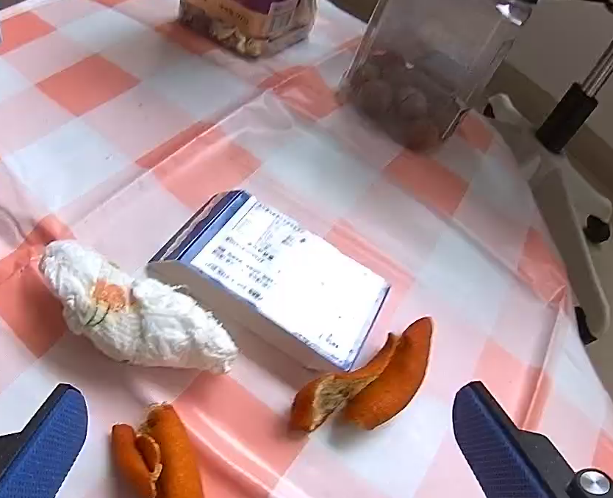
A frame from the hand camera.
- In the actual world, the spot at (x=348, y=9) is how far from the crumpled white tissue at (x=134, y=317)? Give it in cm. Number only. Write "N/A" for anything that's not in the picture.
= 118.9
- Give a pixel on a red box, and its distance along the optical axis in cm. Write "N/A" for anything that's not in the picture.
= N/A
